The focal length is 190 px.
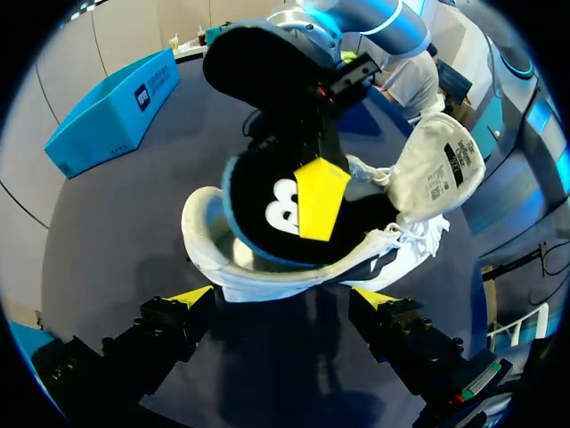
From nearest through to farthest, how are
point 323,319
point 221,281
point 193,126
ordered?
point 221,281 < point 323,319 < point 193,126

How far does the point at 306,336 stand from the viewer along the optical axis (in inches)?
6.57

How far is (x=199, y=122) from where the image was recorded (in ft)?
1.012

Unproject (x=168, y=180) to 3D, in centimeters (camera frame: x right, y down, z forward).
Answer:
(-17.4, -5.7, 24.4)

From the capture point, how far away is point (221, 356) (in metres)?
0.151

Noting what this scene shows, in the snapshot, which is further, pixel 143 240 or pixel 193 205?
pixel 143 240

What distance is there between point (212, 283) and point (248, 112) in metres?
0.311

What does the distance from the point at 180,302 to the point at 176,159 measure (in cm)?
27.0

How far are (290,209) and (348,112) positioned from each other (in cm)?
36.8

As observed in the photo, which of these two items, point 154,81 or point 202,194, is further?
point 154,81

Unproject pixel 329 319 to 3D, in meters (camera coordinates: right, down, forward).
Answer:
(0.049, 0.108, 0.176)

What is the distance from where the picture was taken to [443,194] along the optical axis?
0.081 m

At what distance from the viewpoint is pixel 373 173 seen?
0.421ft

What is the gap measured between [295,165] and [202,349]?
0.199 metres

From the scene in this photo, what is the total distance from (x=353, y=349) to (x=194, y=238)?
0.193 m

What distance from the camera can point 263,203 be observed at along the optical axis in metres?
0.093

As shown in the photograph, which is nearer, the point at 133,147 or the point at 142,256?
the point at 142,256

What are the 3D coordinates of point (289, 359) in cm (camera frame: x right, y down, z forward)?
(0.7, 14.5, 15.4)

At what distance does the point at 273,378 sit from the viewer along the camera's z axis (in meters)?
0.143

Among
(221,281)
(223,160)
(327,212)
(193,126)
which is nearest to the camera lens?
(327,212)

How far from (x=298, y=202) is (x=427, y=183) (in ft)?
0.280

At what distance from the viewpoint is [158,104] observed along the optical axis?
0.329 m

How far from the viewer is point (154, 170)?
25.1 centimetres
